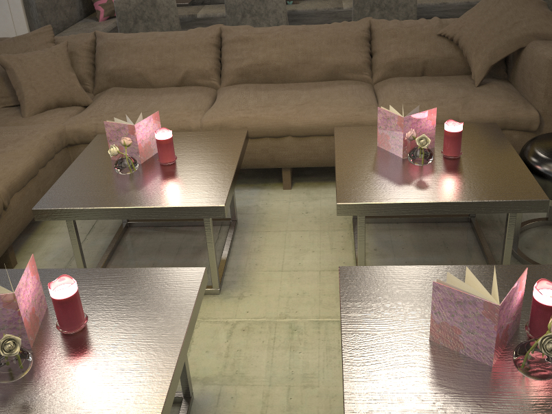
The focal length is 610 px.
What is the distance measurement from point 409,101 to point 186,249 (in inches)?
47.3

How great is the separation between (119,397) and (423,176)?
1.25 metres

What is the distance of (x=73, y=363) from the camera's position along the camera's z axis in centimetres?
137

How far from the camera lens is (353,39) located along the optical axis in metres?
3.05

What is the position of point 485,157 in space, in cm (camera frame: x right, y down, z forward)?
(75, -18, 216)

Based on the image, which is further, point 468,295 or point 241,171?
point 241,171

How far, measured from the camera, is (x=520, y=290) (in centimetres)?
131

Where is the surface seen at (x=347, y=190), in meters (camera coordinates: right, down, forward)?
(0.24, -0.05, 2.01)

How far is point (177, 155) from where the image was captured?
2354mm

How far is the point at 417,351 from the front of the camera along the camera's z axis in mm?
1339

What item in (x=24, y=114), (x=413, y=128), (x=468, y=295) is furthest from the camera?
(x=24, y=114)

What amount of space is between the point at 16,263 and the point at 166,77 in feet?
3.98

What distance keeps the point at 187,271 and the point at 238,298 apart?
59cm

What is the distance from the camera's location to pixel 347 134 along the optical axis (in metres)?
2.43

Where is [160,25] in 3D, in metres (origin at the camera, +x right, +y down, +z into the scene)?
(-0.72, -1.14, 3.73)

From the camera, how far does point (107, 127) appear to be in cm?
229

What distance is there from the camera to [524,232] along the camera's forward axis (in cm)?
248

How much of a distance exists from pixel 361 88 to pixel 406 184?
110 cm

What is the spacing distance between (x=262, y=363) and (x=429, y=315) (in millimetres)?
668

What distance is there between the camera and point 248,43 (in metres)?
3.08

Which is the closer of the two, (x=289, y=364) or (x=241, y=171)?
(x=289, y=364)

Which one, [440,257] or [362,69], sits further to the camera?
[362,69]

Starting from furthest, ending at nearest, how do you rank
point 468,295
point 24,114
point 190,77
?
point 190,77 → point 24,114 → point 468,295
